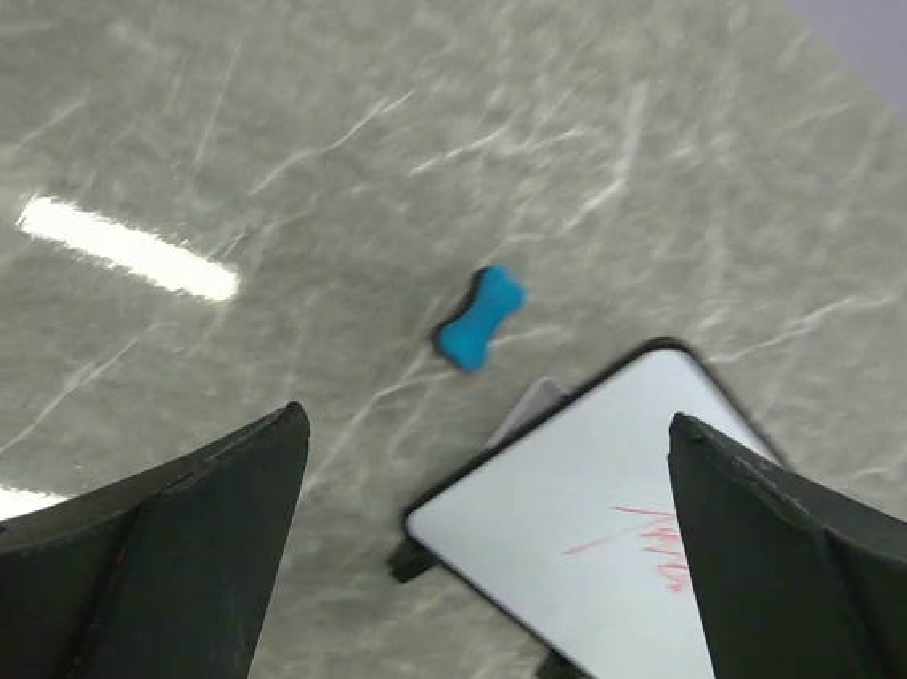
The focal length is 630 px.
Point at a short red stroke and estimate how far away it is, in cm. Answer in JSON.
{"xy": [662, 535], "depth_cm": 38.7}
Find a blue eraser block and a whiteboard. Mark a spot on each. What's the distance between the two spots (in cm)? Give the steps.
Blue eraser block: at (493, 297), depth ≈ 42.7 cm
Whiteboard: at (562, 527), depth ≈ 38.6 cm
Difference across the image ≈ 15.1 cm
Depth difference = 42.7 - 38.6 = 4.1 cm
Total distance = √(difference across the image² + depth difference²) = √(15.1² + 4.1²) = 15.6 cm
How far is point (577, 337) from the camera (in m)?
0.485
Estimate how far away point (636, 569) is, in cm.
40.2
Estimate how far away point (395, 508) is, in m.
0.413
